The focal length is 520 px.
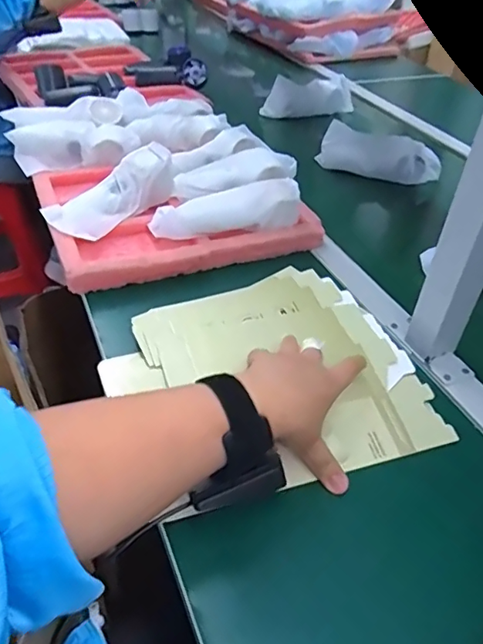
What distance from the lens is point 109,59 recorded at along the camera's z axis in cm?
121.4

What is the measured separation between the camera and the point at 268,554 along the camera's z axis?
0.421 m

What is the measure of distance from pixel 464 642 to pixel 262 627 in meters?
0.141

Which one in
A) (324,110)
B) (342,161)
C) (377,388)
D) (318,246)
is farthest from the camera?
(324,110)

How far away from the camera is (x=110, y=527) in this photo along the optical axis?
31.1 centimetres

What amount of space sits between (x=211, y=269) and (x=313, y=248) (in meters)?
0.145

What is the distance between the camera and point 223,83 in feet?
5.778

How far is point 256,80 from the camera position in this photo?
159.6 centimetres

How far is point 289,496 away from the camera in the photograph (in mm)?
442

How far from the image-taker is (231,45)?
164.3 centimetres

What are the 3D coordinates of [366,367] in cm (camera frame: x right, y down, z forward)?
(11.6, 4.2, 48.3)

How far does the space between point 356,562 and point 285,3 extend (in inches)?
58.73

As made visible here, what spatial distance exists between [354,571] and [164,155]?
0.527 meters

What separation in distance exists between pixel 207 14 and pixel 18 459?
207.4 cm

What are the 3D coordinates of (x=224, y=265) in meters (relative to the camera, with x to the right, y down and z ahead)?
(-0.021, -0.071, 0.646)

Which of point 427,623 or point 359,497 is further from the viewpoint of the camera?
point 359,497

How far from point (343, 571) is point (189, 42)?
2.214 metres

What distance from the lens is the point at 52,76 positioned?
3.127 feet

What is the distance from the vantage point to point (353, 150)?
2.863 feet

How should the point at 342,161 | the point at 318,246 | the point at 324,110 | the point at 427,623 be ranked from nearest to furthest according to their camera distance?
the point at 427,623 → the point at 318,246 → the point at 342,161 → the point at 324,110

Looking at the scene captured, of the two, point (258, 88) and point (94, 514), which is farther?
point (258, 88)

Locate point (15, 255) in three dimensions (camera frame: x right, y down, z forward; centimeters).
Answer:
(-67.9, -20.0, 154.9)

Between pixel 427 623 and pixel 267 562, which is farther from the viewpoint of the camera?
pixel 267 562
